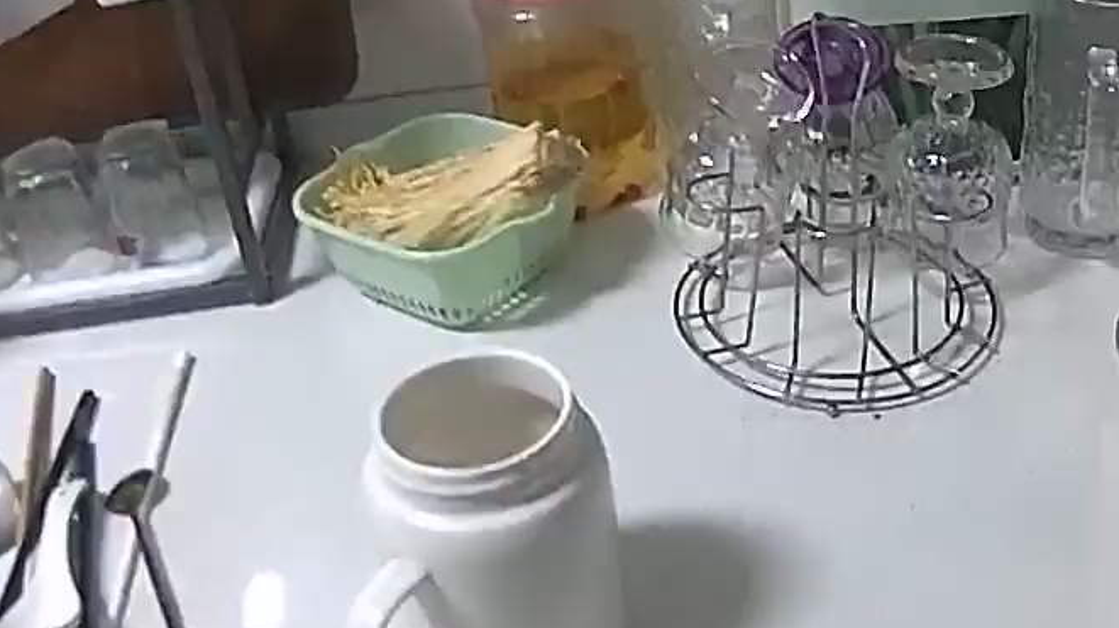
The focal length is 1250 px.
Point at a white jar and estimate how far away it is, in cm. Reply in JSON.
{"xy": [486, 476], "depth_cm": 39.7}
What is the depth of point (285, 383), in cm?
66.4
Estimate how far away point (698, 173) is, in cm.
62.6
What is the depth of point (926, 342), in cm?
61.1
